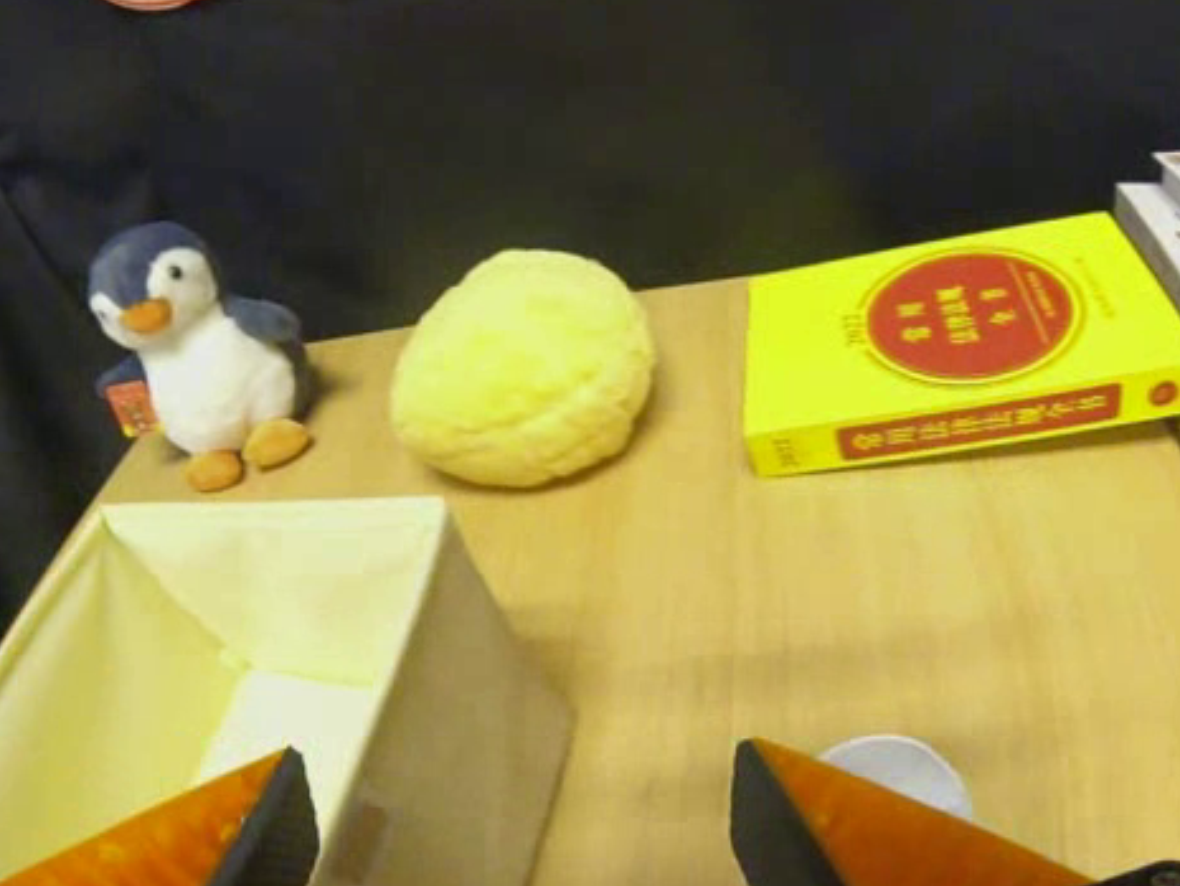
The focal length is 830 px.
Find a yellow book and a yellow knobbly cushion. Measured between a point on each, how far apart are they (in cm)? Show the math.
Yellow book: pixel (965, 341), depth ≈ 41.4 cm
Yellow knobbly cushion: pixel (524, 369), depth ≈ 46.0 cm
Difference across the image ≈ 24.7 cm
Depth difference = 46.0 - 41.4 = 4.6 cm
Total distance = √(difference across the image² + depth difference²) = √(24.7² + 4.6²) = 25.1 cm
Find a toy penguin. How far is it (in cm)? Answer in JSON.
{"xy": [199, 354], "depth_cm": 59.9}
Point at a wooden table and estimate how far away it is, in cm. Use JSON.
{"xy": [993, 623], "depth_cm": 33.5}
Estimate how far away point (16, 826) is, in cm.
27.6
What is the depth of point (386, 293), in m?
0.845
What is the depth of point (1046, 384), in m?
0.363
